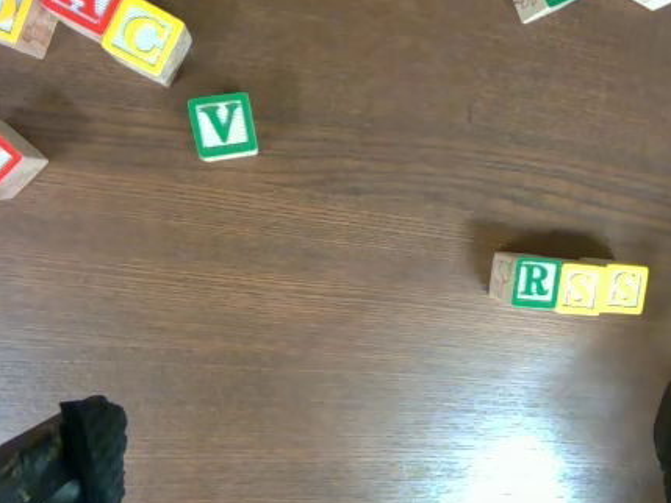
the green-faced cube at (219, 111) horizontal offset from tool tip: 7.8 cm left
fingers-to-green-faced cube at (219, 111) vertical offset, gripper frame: 1.9 cm up
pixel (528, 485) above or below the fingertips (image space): below
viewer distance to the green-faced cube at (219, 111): 25.7 cm
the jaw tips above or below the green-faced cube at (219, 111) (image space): below
